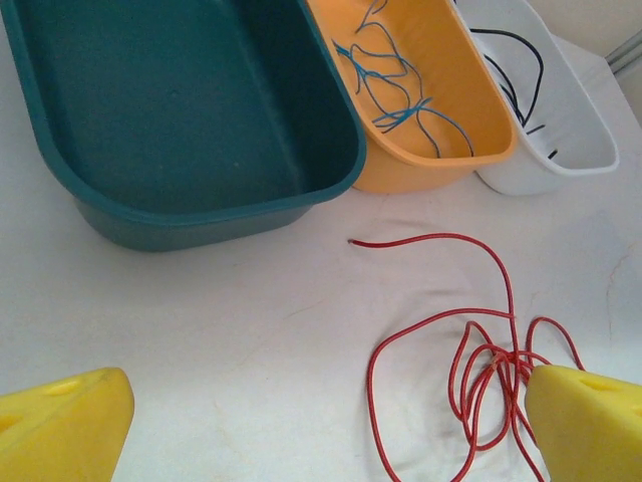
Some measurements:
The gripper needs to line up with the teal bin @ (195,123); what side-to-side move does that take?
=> left: 87 mm
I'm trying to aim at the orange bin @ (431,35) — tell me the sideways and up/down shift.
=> right: 101 mm / up: 86 mm
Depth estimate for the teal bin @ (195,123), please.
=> 261 mm
